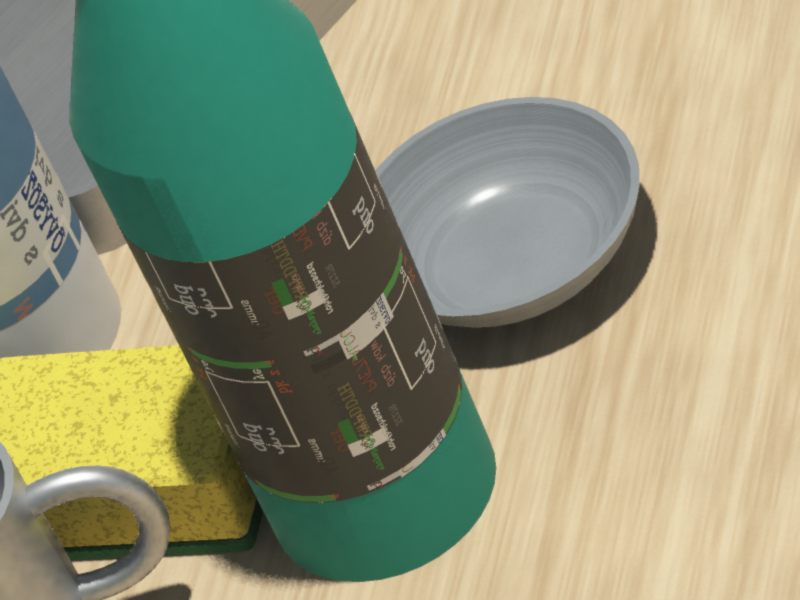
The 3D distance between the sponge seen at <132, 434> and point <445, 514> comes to 11 cm.
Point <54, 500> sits 106 cm from the camera.
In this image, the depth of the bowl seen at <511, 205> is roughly 119 cm.
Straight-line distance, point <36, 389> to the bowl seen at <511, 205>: 18 cm.
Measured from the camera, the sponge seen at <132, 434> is 112 cm away.
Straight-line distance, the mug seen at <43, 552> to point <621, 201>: 23 cm.
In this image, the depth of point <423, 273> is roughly 117 cm.
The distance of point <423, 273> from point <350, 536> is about 13 cm.
